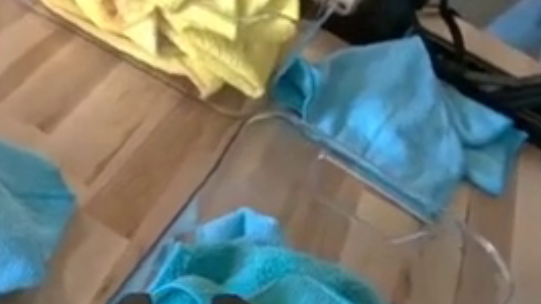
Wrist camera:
[INFO] pixel column 450, row 284 observed depth: 530 millimetres
[INFO] deeper of pixel column 513, row 117 and pixel column 315, row 272: pixel column 513, row 117
[INFO] 3D distance between pixel column 513, row 117 and pixel column 409, row 176: 196 millimetres
[INFO] pixel column 384, row 143 z-depth: 595 millimetres
[INFO] pixel column 511, row 233 distance from viewpoint: 609 millimetres
[INFO] estimated depth of pixel column 419, row 205: 574 millimetres
[INFO] depth to pixel column 409, row 176: 587 millimetres
